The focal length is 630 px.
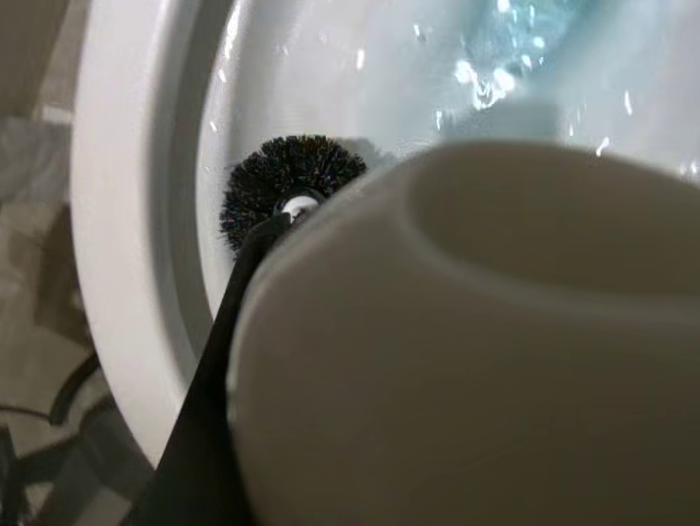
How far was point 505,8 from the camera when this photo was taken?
1.373 feet

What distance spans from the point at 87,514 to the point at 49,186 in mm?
366

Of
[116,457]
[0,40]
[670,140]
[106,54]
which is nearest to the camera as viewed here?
[106,54]

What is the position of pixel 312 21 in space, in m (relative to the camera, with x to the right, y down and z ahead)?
(-0.023, -0.142, 0.369)

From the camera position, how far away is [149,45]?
10.87 inches

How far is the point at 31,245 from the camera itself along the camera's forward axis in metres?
0.845

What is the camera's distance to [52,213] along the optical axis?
82.9cm

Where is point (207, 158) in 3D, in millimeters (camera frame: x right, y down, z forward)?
(-79, -58, 342)

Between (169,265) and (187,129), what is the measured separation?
7.1cm

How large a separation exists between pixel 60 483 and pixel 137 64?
47.1 cm

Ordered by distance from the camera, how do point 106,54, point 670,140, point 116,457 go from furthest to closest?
point 116,457
point 670,140
point 106,54

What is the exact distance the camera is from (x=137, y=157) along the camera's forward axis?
289 millimetres

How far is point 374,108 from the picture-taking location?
40.9 centimetres

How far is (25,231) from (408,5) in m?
0.679

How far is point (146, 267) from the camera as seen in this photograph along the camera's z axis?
11.83 inches

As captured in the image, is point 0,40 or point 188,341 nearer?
point 188,341

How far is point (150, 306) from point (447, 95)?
0.236 meters

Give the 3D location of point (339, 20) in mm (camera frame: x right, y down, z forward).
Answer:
(-8, -145, 379)

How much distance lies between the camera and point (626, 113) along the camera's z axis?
0.383 m

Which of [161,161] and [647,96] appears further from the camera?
[647,96]

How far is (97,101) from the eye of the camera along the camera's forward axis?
0.941 feet

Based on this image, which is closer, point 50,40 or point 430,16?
point 430,16

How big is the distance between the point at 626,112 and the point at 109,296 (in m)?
0.308
